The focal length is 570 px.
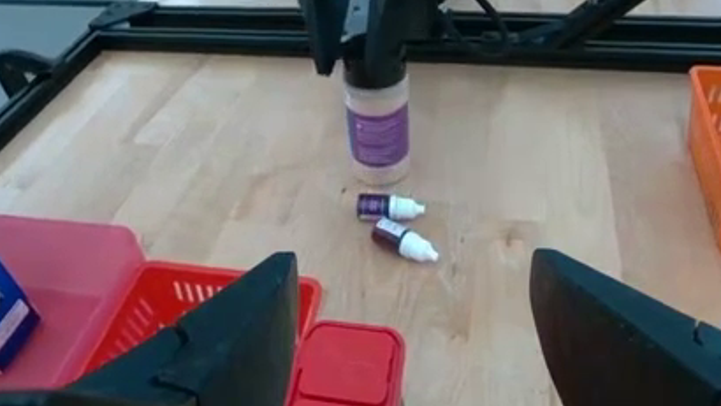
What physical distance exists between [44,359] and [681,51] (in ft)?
1.862

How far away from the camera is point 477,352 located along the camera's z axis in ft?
1.127

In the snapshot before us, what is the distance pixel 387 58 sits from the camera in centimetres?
36.5

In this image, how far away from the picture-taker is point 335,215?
43.3cm

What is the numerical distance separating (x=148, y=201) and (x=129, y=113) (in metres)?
0.137

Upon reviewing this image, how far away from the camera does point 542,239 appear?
1.311 ft

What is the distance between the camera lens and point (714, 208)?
38.1cm

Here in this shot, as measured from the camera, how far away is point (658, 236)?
39.2 centimetres

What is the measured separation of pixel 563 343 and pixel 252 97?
49.3 cm

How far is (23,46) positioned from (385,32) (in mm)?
2616

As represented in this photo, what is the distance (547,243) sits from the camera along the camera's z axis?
15.61 inches

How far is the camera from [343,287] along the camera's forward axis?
385mm

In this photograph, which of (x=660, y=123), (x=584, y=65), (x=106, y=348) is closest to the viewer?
(x=106, y=348)

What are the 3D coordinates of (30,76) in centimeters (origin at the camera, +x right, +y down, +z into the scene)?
(-34.5, -13.3, 58.4)

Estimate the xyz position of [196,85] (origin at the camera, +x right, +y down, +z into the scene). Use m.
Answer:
(-0.168, -0.120, 0.573)

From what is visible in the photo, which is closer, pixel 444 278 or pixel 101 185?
pixel 444 278

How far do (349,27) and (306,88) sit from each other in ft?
0.528

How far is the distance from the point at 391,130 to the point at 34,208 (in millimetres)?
301

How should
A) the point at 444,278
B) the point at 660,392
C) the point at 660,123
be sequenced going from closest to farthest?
the point at 660,392, the point at 444,278, the point at 660,123

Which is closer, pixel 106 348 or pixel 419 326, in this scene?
pixel 106 348

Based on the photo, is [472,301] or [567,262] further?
[472,301]

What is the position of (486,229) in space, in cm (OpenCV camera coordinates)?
(9.0, 1.8, 41.0)

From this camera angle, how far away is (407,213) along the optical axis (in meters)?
0.413
